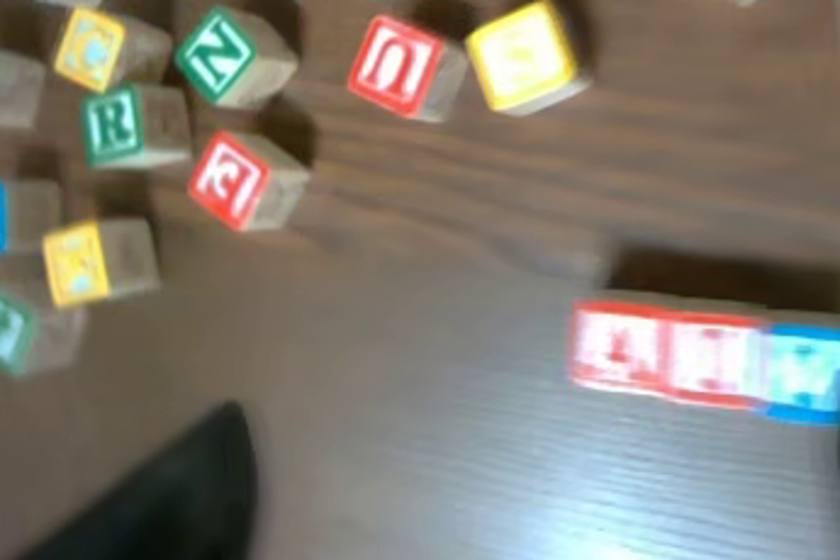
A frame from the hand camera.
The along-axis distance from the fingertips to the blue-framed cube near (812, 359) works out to 0.130 m.
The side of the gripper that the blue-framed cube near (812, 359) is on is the right.
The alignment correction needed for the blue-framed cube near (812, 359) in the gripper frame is 0.090 m right and 0.088 m down.
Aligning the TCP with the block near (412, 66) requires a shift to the left.
